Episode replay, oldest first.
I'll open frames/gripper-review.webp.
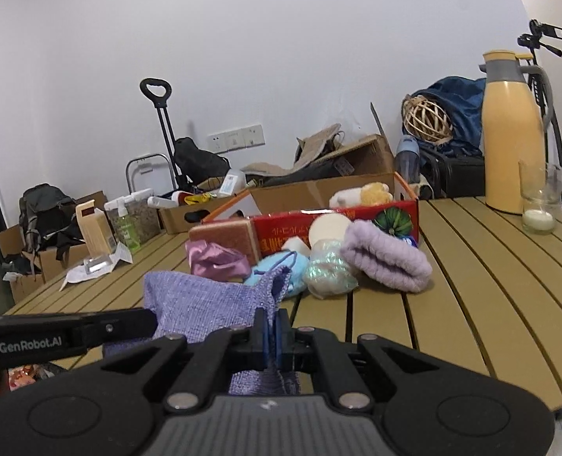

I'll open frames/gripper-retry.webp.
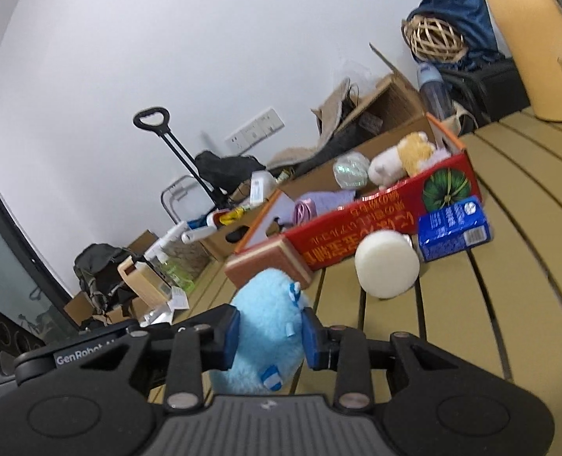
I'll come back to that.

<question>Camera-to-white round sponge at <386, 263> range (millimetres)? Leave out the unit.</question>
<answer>251</answer>
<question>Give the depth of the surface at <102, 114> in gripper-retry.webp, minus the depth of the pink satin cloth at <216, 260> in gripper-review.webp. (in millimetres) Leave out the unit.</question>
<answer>930</answer>
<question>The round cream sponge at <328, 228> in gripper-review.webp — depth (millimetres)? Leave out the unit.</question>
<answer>352</answer>
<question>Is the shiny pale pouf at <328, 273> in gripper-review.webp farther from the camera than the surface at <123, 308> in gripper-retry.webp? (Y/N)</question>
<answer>N</answer>
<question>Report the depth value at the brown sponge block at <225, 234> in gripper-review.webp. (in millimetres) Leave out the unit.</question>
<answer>414</answer>
